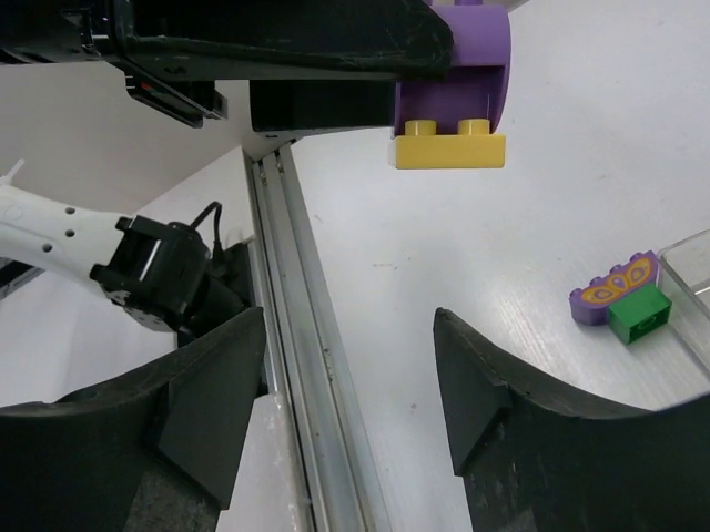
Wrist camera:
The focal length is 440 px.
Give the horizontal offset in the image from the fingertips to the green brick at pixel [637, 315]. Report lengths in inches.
7 inches to the right
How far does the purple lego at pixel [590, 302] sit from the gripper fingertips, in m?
0.21 metres
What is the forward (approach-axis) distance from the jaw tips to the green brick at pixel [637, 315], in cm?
7 centimetres
